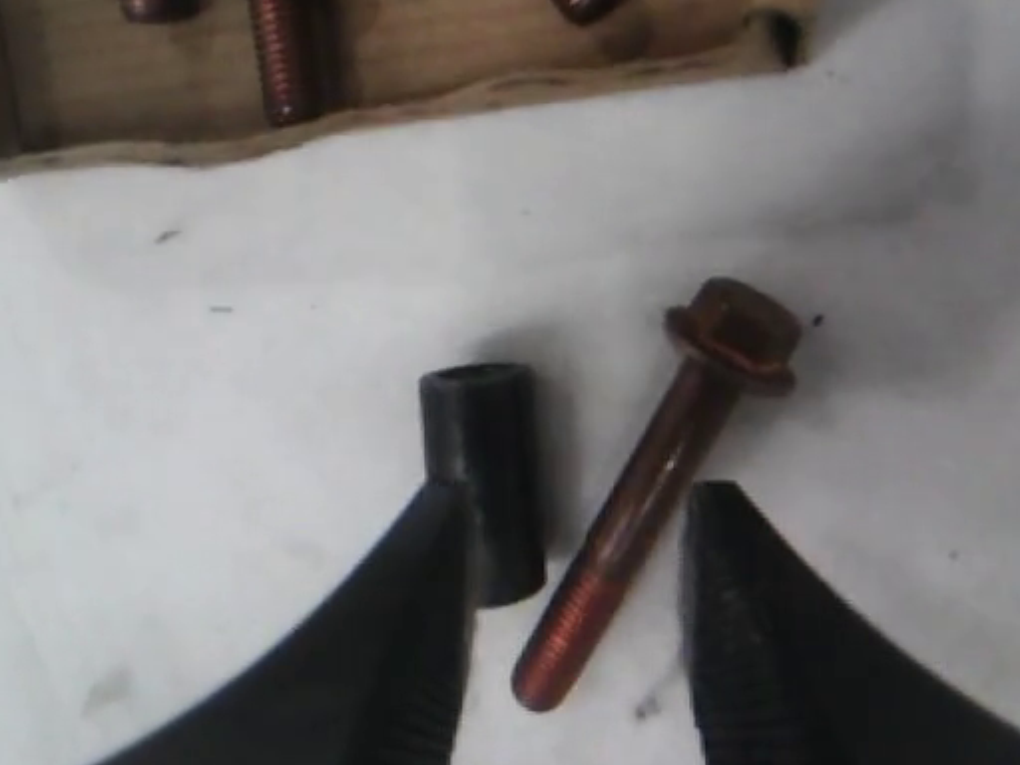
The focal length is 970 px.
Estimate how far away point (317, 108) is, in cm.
15.5
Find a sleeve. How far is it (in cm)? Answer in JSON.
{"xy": [487, 475], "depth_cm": 14.8}
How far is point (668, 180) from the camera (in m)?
0.149
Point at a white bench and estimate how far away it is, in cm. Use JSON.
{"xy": [981, 509], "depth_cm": 13.9}
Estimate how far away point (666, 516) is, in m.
0.148
